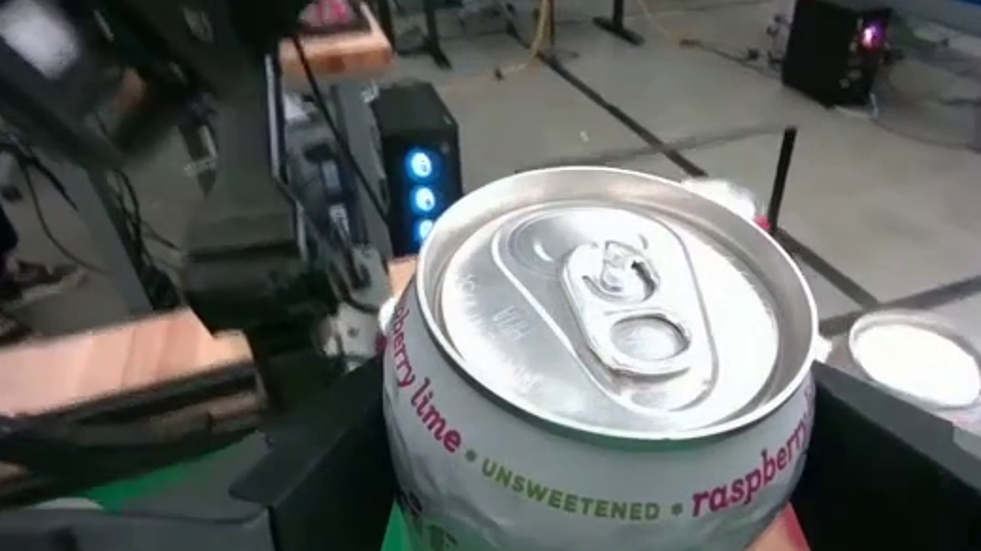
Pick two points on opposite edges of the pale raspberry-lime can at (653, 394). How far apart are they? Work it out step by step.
Actual size ≈ 5.9 cm
Edges: (383, 394), (812, 394)
Size in pixels = 812 - 383 = 429 px
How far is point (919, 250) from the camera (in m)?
2.045
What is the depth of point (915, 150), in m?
2.639
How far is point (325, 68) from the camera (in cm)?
128.5
